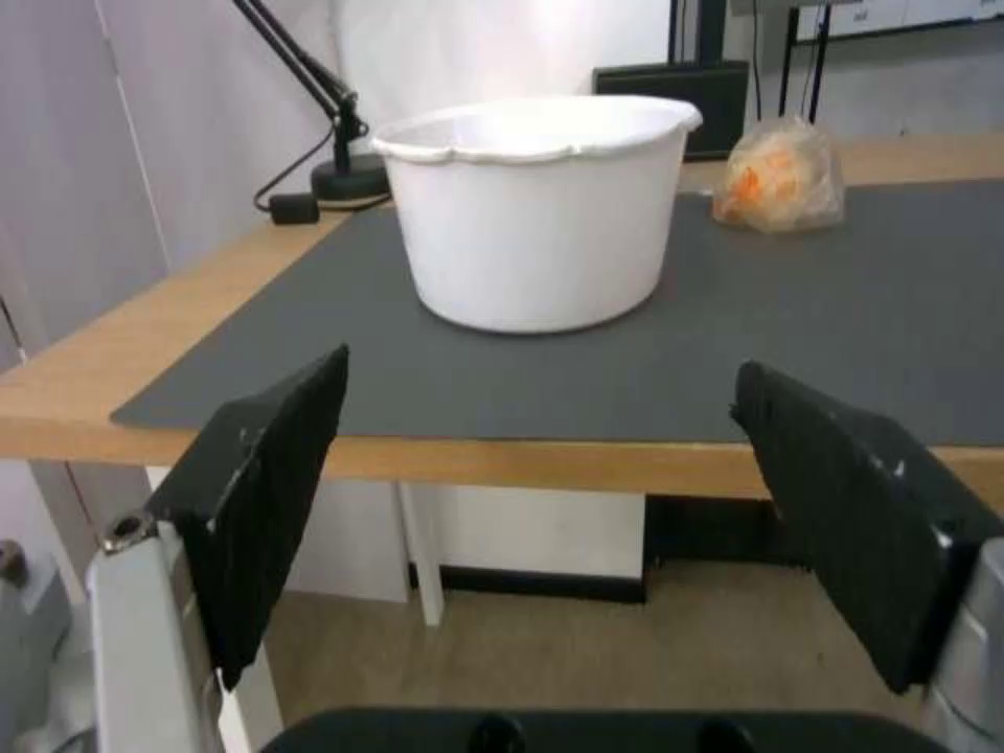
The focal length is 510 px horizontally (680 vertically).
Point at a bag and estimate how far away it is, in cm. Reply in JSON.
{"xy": [782, 186], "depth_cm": 42.6}
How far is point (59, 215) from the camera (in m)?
0.751
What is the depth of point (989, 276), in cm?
33.8
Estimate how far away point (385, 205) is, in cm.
62.3
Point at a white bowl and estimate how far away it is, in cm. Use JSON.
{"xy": [534, 202], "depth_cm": 28.6}
